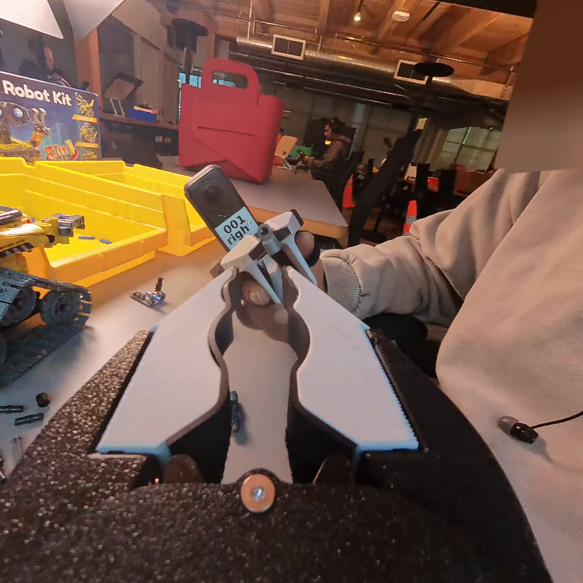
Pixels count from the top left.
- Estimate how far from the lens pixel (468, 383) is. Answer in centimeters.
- 26.6 centimeters
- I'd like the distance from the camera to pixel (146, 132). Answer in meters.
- 3.450 meters
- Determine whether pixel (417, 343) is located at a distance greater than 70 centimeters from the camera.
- No
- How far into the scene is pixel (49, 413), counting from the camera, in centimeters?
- 20.3 centimeters
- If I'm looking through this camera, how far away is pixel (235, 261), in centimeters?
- 19.2 centimeters
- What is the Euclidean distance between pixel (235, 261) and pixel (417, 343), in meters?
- 0.326 meters
